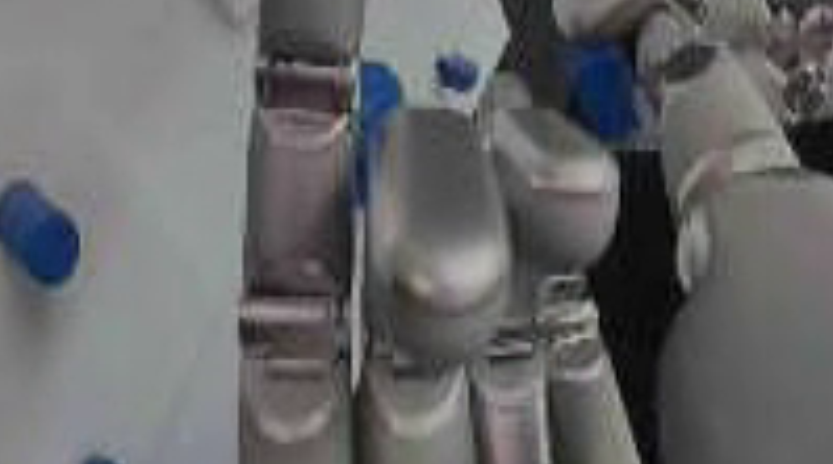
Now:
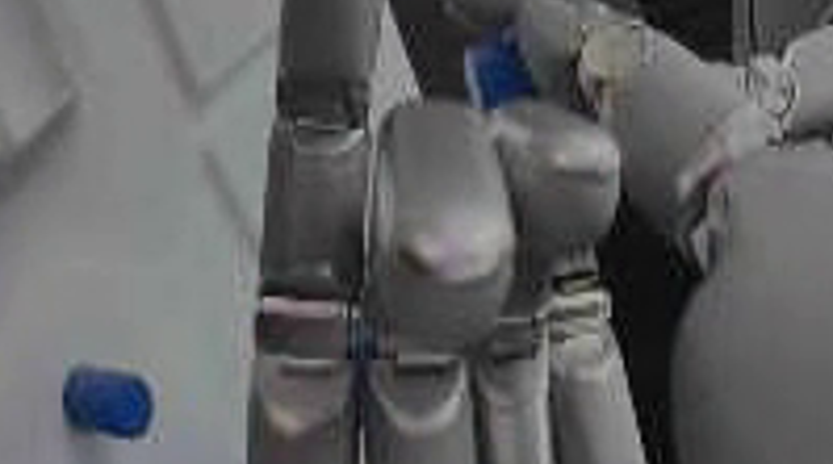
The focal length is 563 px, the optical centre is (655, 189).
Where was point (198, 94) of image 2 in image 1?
out of view
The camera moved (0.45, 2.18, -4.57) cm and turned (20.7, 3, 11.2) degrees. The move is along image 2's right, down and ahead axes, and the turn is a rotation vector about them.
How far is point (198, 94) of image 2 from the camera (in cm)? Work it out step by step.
Same point in image 1: out of view, so can't triangulate
Estimated depth ≈ 18.7 cm
